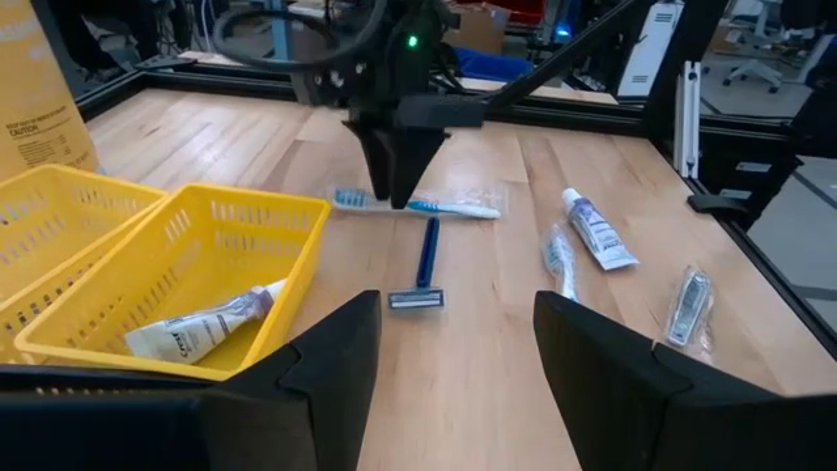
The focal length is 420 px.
For a viewer looking at a mirror reflection of this photo, which item sits on the right-hand side, the white tube at (597, 233) or the blue-bristled toothbrush at (353, 200)?
the blue-bristled toothbrush
Splitting the picture with one vertical line so the blue-bristled toothbrush at (353, 200) and the white tube at (597, 233) land on different sides, which side gets the blue-bristled toothbrush at (353, 200): left or right?
left
